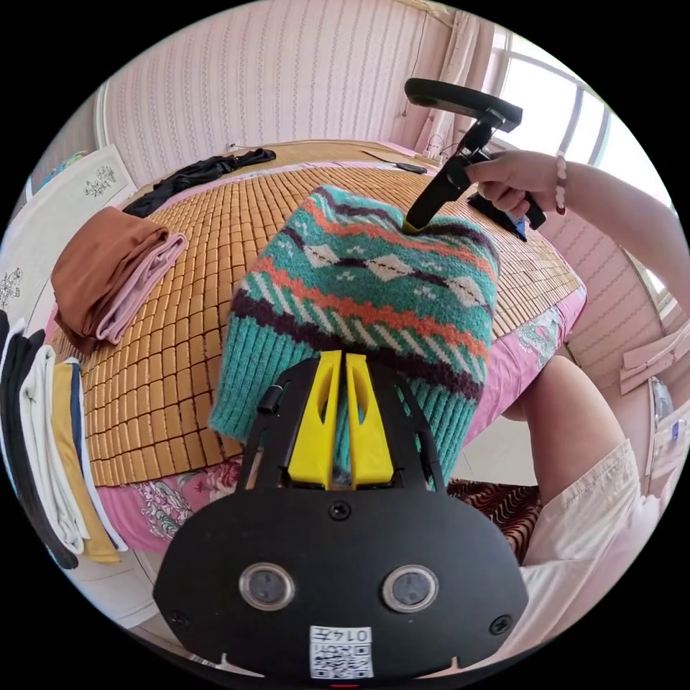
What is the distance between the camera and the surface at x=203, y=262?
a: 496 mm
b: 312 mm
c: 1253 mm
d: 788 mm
b: 312 mm
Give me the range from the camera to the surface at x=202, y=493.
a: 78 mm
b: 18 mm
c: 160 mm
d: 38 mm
c: 160 mm
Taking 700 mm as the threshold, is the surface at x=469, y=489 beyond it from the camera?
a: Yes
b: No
b: No
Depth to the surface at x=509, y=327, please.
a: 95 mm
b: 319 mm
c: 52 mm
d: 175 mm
b: 319 mm
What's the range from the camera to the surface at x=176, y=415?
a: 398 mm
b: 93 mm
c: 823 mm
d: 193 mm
d: 193 mm
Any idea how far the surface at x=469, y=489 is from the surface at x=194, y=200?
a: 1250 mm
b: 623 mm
a: 1250 mm
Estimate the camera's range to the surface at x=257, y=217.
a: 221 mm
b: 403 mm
b: 403 mm
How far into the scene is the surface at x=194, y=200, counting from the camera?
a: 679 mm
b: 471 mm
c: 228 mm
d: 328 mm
b: 471 mm
